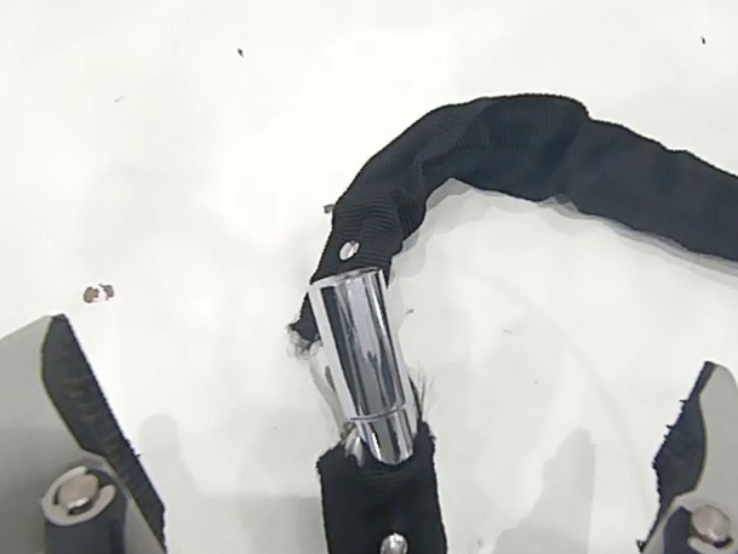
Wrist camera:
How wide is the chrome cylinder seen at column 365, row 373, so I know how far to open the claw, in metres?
0.018 m

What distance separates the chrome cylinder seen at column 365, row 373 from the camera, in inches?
5.4 in

